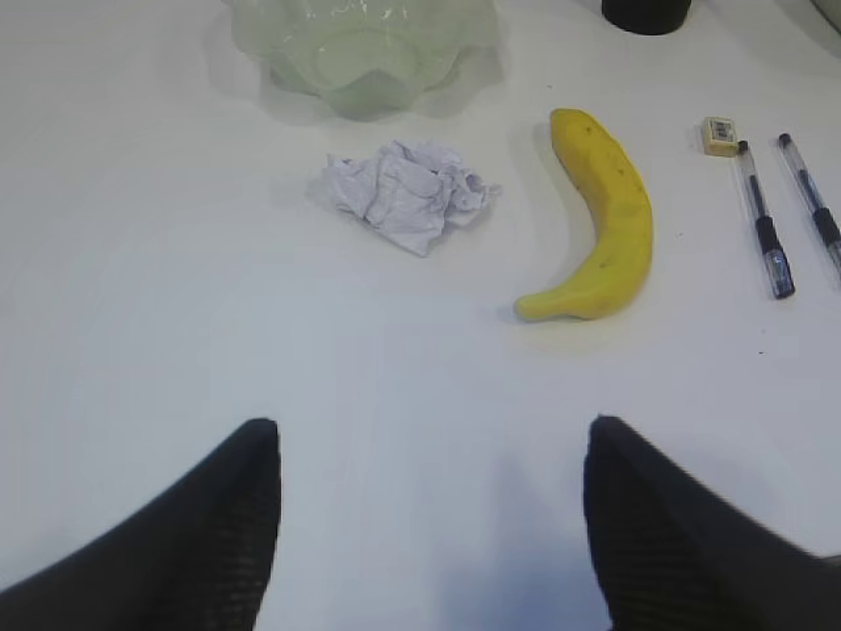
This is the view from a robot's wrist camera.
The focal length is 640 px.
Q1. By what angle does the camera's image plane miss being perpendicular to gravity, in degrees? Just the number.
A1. 34

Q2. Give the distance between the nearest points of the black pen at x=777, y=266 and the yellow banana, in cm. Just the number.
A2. 8.7

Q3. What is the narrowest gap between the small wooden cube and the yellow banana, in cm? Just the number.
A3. 9.4

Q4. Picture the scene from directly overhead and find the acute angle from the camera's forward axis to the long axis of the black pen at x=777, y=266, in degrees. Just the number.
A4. 4

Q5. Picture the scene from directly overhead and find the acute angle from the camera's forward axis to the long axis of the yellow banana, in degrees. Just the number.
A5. 11

